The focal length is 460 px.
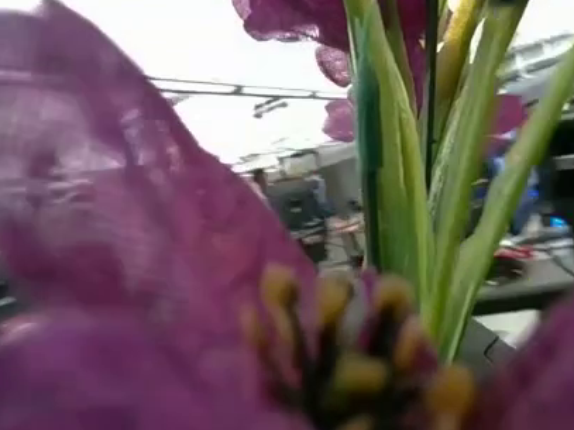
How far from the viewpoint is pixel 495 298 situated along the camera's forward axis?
97.4 centimetres

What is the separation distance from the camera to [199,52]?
12.740 feet

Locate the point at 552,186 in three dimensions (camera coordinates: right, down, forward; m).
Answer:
(0.188, -0.020, 0.301)

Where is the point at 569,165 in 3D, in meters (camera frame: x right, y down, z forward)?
(0.195, -0.034, 0.292)

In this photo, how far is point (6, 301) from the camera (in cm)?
282.6

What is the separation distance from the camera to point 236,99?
158.77 inches

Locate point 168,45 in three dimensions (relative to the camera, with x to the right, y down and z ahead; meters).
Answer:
(-0.926, -1.351, 3.815)

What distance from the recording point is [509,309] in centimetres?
96.7

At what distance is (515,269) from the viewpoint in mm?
1055

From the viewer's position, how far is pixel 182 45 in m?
3.846

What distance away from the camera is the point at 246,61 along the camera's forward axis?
400.3 centimetres

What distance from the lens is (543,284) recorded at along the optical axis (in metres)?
0.936
